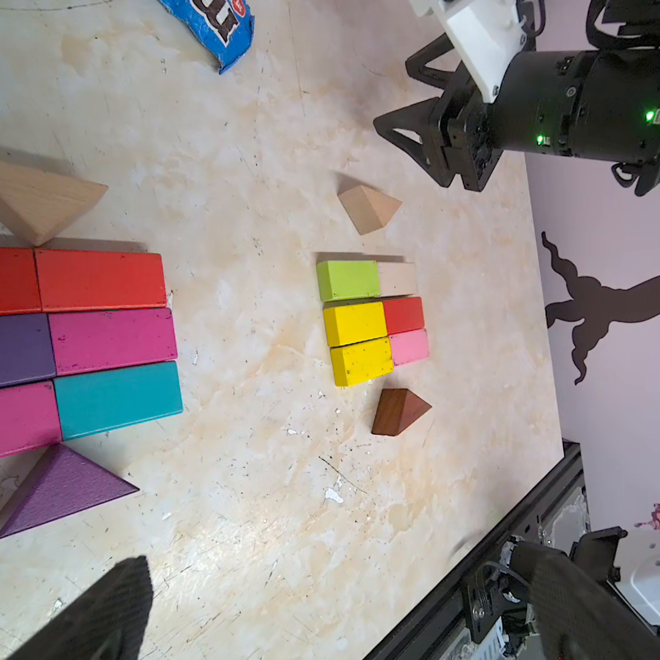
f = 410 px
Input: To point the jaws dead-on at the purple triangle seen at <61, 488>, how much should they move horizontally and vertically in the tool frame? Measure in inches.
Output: 4.9 in to the left and 1.8 in down
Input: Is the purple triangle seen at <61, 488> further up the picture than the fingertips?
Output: yes
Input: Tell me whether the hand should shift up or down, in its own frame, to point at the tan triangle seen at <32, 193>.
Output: up
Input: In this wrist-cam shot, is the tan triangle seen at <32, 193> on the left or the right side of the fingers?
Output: left
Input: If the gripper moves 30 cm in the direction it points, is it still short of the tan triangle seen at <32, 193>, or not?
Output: no
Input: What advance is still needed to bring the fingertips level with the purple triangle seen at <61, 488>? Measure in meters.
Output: 0.075 m
